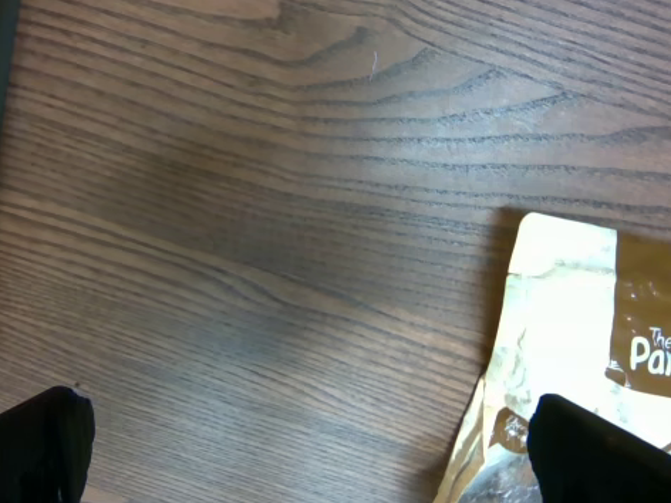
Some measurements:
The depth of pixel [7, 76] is two hundred ten millimetres.
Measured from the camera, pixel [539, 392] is two hundred sixteen millimetres away.
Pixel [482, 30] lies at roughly two hundred seven millimetres from the camera.
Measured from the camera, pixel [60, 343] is two hundred forty-three millimetres away.
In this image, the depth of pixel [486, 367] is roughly two hundred forty-four millimetres.
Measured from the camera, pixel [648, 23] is two hundred seven millimetres away.
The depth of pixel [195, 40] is two hundred eight millimetres.
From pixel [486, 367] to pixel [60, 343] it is two hundred twenty-nine millimetres.
